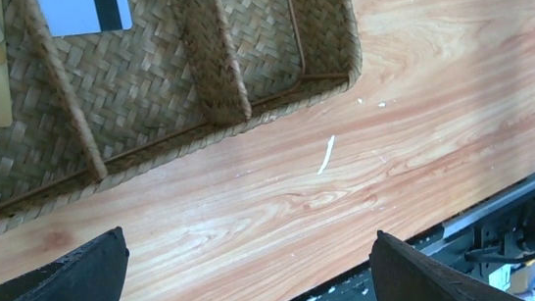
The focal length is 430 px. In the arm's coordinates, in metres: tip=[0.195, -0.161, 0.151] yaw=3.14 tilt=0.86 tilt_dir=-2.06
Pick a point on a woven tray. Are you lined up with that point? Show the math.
Woven tray: pixel (231, 76)
Where the gripper would land if lowered straight down: (141, 183)
Error right in the picture ≈ 0.034 m
Error up in the picture ≈ 0.064 m
Picture right, in the arm's axes = (cos(yaw), sin(yaw)) = (cos(3.14), sin(3.14)) = (-1.000, 0.002)
Picture up, in the arm's axes = (-sin(yaw), cos(yaw)) = (-0.002, -1.000)
Move = error right × picture right + error up × picture up = 0.034 × (-1.000, 0.002) + 0.064 × (-0.002, -1.000) = (-0.034, -0.064) m
Goal = tip + move = (0.195, -0.161) + (-0.034, -0.064) = (0.161, -0.225) m
Distance to move = √((-0.034)² + (-0.064)²) = 0.072 m
Lined up (within 0.02 m)? 0.072 ≥ 0.02, so no
